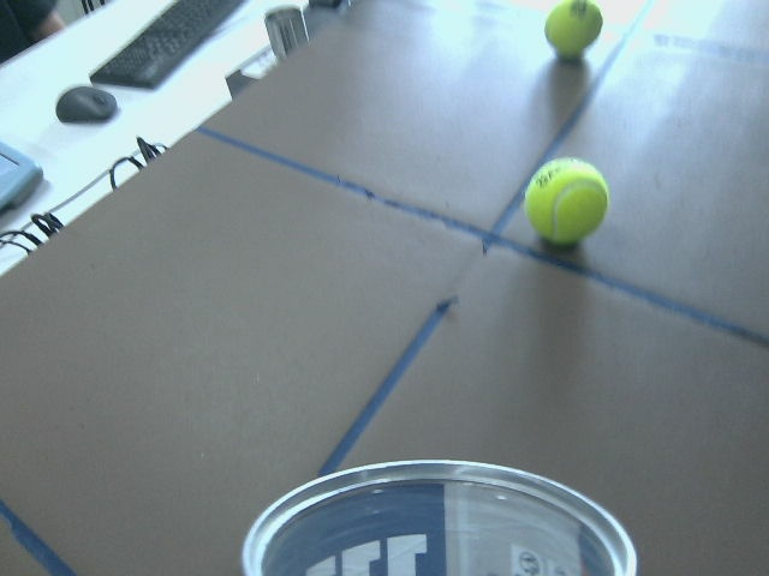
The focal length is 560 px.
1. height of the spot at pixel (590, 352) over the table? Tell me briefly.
It's 0.000 m up.
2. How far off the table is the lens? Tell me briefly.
The camera is at 0.369 m.
